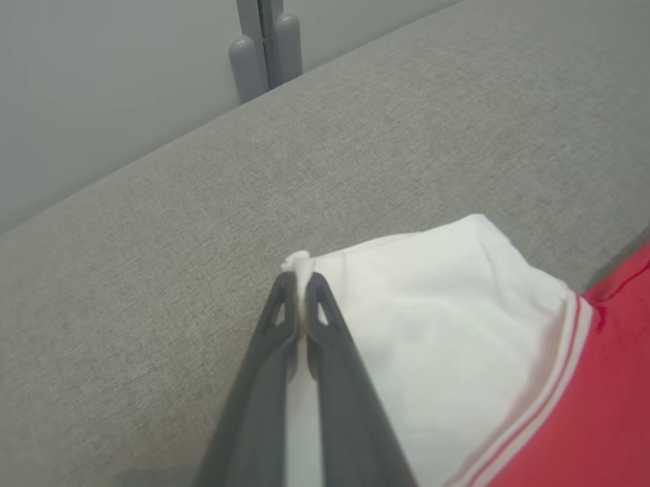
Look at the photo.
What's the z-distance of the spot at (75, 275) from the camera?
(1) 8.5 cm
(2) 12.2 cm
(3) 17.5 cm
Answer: (3)
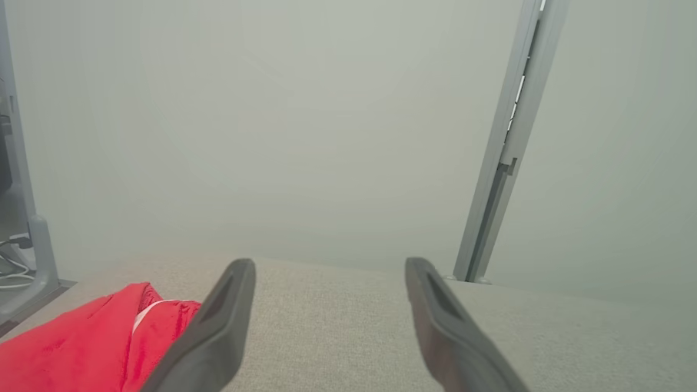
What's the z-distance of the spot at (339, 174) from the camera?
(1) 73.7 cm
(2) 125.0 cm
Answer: (1)
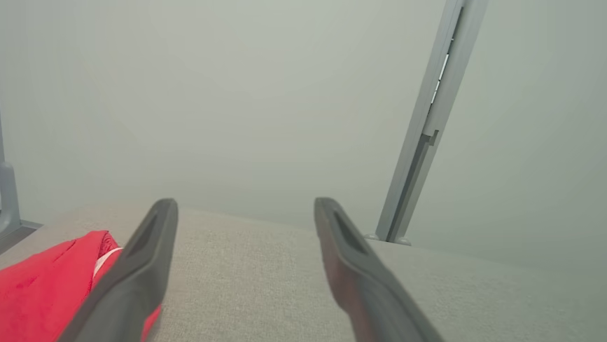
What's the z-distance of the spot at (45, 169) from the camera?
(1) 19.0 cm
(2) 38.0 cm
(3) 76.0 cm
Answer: (3)
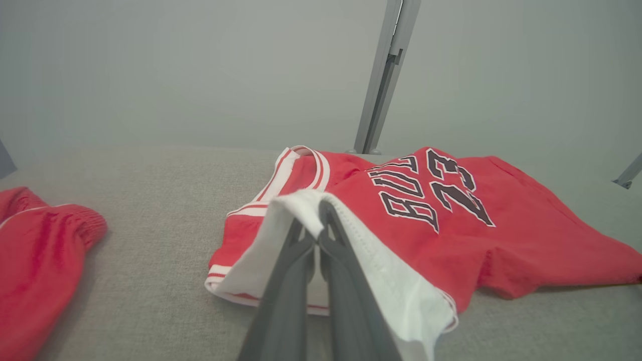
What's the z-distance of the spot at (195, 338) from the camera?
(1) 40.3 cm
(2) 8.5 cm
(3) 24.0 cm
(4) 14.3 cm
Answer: (4)
